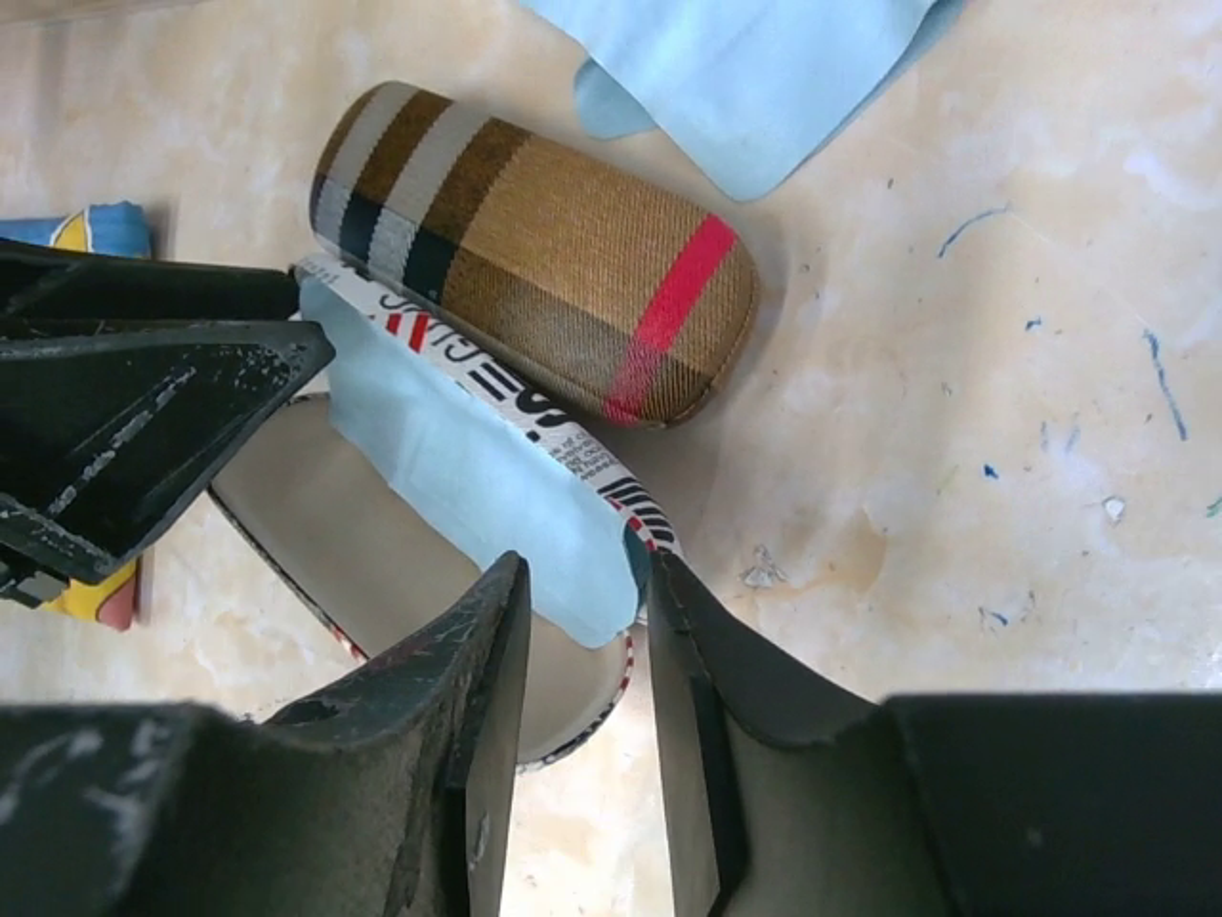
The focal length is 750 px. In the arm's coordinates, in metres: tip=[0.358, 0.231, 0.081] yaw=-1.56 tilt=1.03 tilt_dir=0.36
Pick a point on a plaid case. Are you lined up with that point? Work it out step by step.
Plaid case: pixel (613, 291)
Spot straight below the gripper: (718, 551)
Error right in the image ≈ -0.012 m
Error up in the image ≈ 0.066 m
Image right, in the arm's axes = (cos(yaw), sin(yaw)) = (cos(-1.56), sin(-1.56)) = (0.011, -1.000)
Image up, in the arm's axes = (-sin(yaw), cos(yaw)) = (1.000, 0.011)
Move = error right × image right + error up × image up = -0.012 × (0.011, -1.000) + 0.066 × (1.000, 0.011) = (0.066, 0.013) m
Goal = tip + move = (0.358, 0.231) + (0.066, 0.013) = (0.424, 0.244) m
Distance to move = √(0.066² + 0.013²) = 0.067 m
Lined up (within 0.02 m)? 0.067 ≥ 0.02, so no
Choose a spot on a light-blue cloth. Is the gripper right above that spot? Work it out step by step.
Light-blue cloth: pixel (749, 81)
Spot straight below the gripper: (718, 551)
Error right in the image ≈ 0.015 m
Error up in the image ≈ 0.127 m
Image right, in the arm's axes = (cos(yaw), sin(yaw)) = (cos(-1.56), sin(-1.56)) = (0.011, -1.000)
Image up, in the arm's axes = (-sin(yaw), cos(yaw)) = (1.000, 0.011)
Move = error right × image right + error up × image up = 0.015 × (0.011, -1.000) + 0.127 × (1.000, 0.011) = (0.127, -0.014) m
Goal = tip + move = (0.358, 0.231) + (0.127, -0.014) = (0.485, 0.217) m
Distance to move = √(0.127² + (-0.014)²) = 0.128 m
Lined up (within 0.02 m)? 0.128 ≥ 0.02, so no
